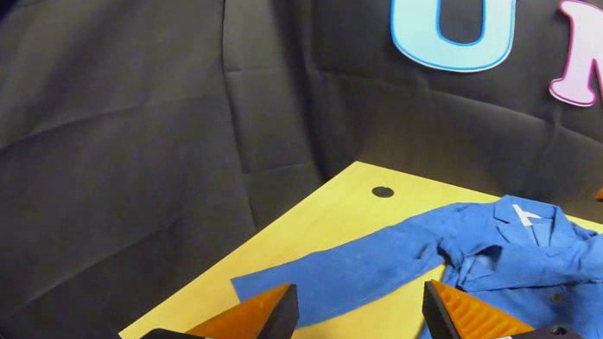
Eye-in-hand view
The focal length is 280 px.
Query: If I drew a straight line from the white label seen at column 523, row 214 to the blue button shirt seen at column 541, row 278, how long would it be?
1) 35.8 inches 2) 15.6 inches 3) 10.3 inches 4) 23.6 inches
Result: 3
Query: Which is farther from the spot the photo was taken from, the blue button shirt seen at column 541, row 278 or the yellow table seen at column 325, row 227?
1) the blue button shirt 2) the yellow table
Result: 2
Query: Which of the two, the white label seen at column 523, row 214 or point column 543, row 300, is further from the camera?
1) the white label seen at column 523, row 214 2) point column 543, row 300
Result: 1
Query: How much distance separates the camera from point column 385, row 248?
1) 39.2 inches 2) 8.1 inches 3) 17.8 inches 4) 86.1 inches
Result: 3
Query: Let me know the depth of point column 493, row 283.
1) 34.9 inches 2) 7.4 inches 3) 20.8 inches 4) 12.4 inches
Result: 4
